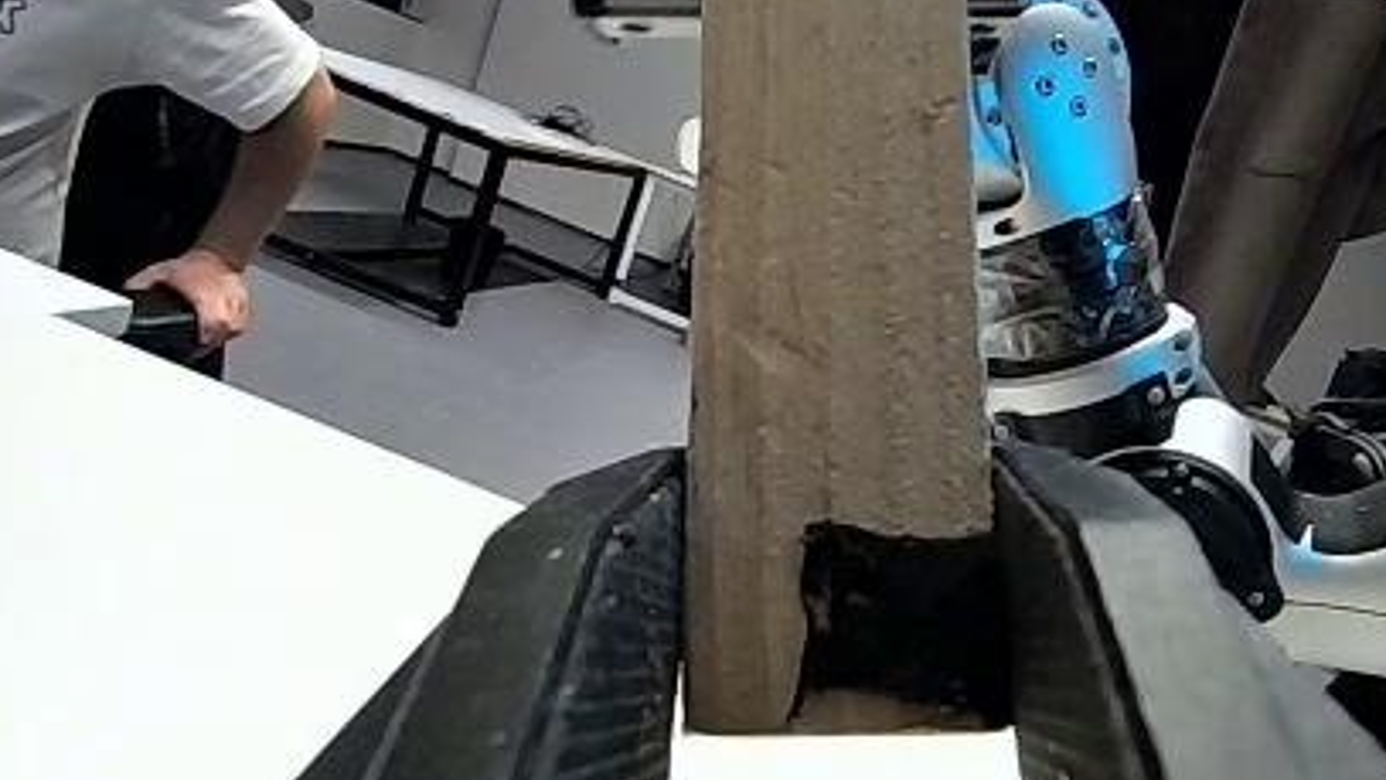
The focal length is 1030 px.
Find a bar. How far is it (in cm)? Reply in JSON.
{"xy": [842, 175], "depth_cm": 9.8}
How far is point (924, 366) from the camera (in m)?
0.092
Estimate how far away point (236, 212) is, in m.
1.222
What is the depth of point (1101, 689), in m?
0.063
